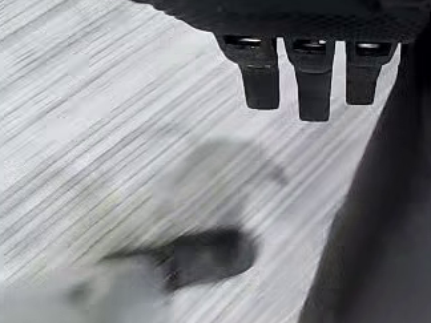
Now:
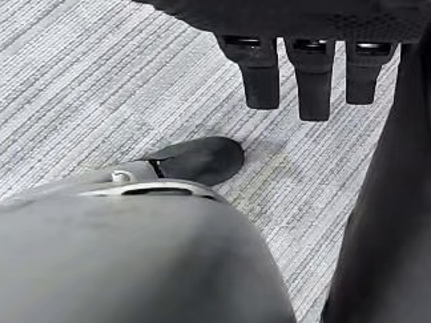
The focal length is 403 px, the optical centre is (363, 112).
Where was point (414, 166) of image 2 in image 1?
on the gripper
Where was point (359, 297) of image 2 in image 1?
on the gripper
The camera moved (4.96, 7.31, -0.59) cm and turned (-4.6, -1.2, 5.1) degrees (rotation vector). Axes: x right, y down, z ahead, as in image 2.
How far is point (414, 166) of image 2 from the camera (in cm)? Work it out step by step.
Same point in image 1: it moves with the camera, so can't triangulate
Depth ≈ 6.6 cm
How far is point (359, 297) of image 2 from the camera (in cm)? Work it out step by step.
Same point in image 1: it moves with the camera, so can't triangulate
Depth ≈ 8.2 cm
